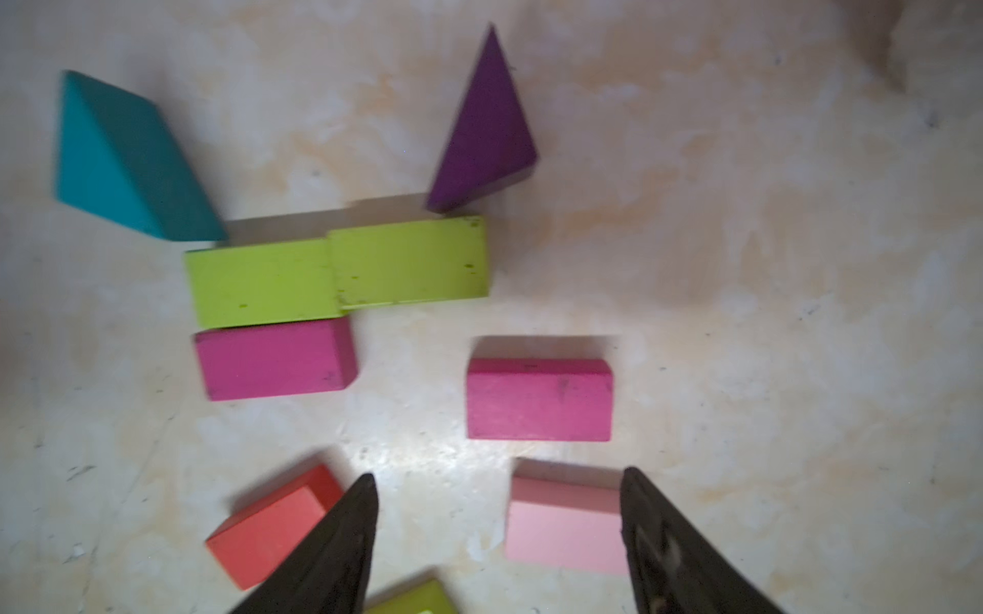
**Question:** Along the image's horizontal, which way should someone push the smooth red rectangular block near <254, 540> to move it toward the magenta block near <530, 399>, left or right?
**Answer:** right

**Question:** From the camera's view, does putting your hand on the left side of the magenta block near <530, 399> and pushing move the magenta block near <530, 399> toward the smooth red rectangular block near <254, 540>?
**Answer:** no

